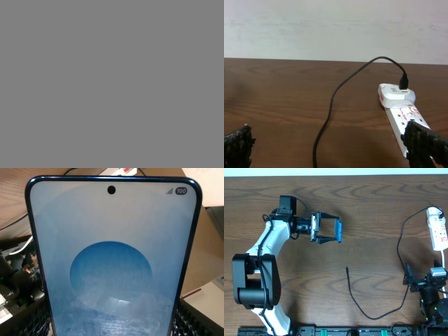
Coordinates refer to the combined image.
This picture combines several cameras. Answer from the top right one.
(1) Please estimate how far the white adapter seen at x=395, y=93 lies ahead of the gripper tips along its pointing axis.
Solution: 21 cm.
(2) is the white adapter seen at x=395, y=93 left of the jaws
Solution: Nope.
